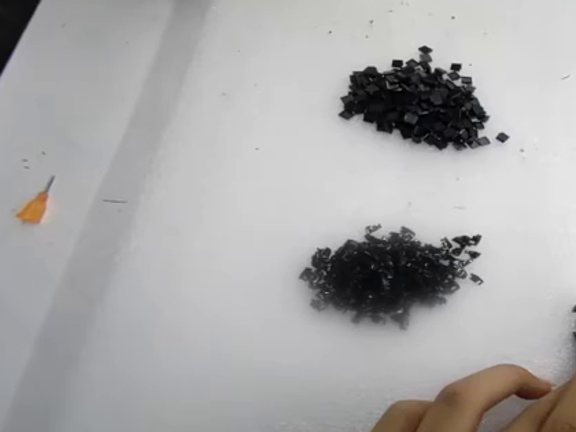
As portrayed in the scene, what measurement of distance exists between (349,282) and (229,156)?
0.317 ft

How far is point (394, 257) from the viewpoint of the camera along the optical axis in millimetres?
178

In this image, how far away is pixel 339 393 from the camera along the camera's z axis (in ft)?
0.549

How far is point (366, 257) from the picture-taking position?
181 mm

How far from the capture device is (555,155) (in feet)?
0.659

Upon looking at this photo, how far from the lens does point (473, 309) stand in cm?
17.0

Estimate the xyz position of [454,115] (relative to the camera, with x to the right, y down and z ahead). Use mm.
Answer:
(78, -67, 212)

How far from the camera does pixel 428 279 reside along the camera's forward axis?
0.175 meters

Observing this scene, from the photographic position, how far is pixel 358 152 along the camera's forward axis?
22.1 cm

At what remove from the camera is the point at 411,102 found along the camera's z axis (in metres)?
0.216

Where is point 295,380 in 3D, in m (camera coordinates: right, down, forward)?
(0.000, 0.085, 0.174)

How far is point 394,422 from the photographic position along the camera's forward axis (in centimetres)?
13.8

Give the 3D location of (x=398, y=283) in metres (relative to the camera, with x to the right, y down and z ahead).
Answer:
(0.042, 0.035, 0.174)
